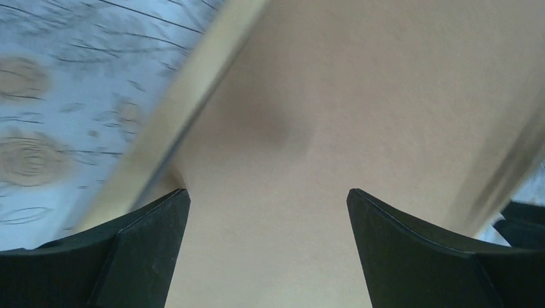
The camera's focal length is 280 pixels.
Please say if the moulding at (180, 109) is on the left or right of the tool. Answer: Left.
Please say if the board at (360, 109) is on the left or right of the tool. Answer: Right.
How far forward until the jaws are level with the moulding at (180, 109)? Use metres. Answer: 0.035 metres.
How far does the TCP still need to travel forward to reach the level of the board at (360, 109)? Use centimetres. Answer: 7.6 centimetres.
